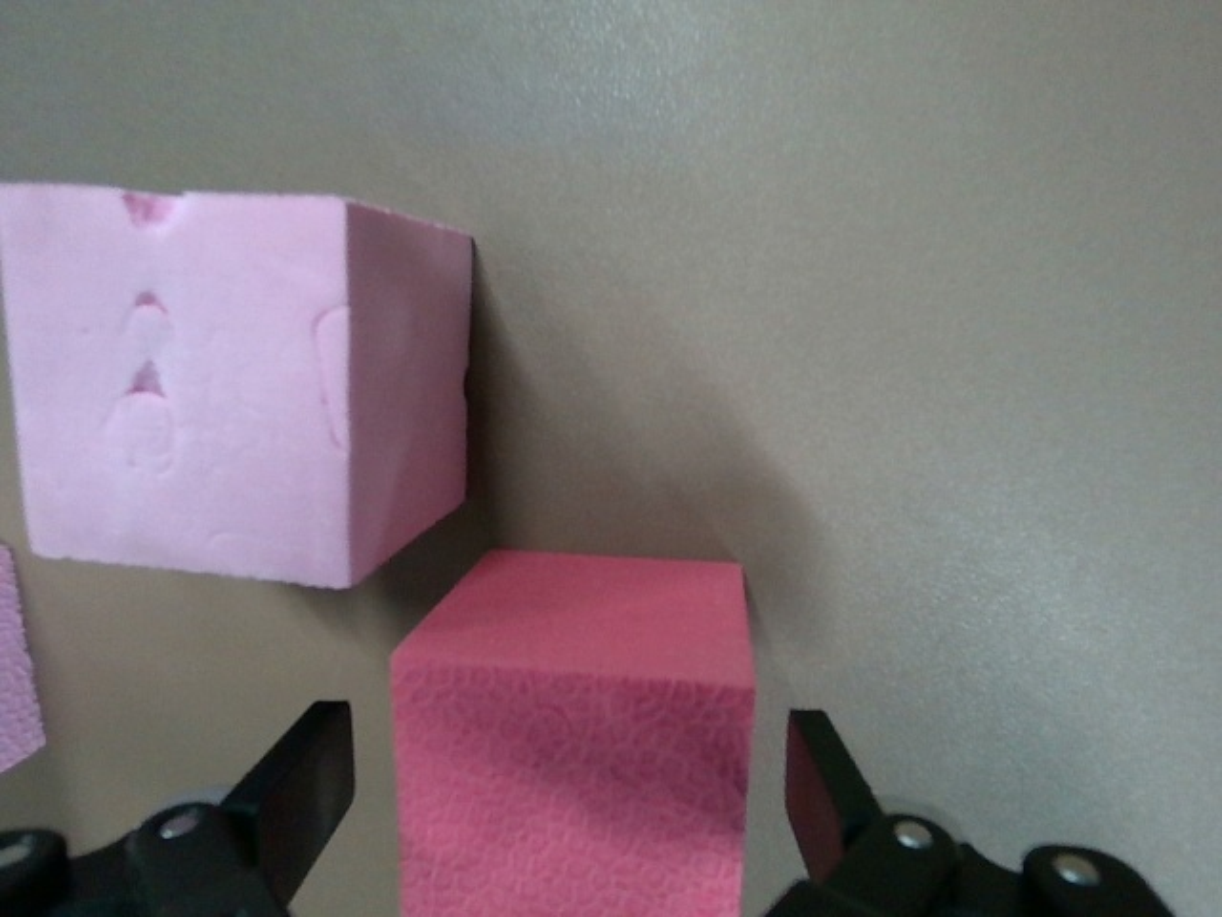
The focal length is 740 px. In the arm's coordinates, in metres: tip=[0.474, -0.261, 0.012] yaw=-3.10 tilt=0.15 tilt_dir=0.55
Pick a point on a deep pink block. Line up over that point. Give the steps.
Deep pink block: at (575, 734)
Spot straight below the gripper: (570, 746)
Error right in the picture ~ 0.009 m
Error up in the picture ~ 0.026 m
Picture right, in the arm's axes = (cos(yaw), sin(yaw)) = (cos(-3.10), sin(-3.10)) = (-0.999, -0.042)
Picture up, in the arm's axes = (-sin(yaw), cos(yaw)) = (0.042, -0.999)
Move = error right * picture right + error up * picture up = 0.009 * (-0.999, -0.042) + 0.026 * (0.042, -0.999) = (-0.008, -0.026) m
Target = tip + move = (0.474, -0.261) + (-0.008, -0.026) = (0.466, -0.287) m
Distance to move = sqrt((-0.008)**2 + (-0.026)**2) = 0.027 m
Already lined up (within 0.02 m)? 0.027 >= 0.02, so no
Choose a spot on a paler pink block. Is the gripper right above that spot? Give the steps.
Paler pink block: at (231, 409)
Spot straight below the gripper: (570, 746)
Error right in the picture ~ -0.045 m
Error up in the picture ~ 0.079 m
Picture right, in the arm's axes = (cos(yaw), sin(yaw)) = (cos(-3.10), sin(-3.10)) = (-0.999, -0.042)
Picture up, in the arm's axes = (-sin(yaw), cos(yaw)) = (0.042, -0.999)
Move = error right * picture right + error up * picture up = -0.045 * (-0.999, -0.042) + 0.079 * (0.042, -0.999) = (0.048, -0.077) m
Target = tip + move = (0.474, -0.261) + (0.048, -0.077) = (0.522, -0.338) m
Distance to move = sqrt(0.048**2 + (-0.077)**2) = 0.091 m
Lined up (within 0.02 m)? 0.091 >= 0.02, so no
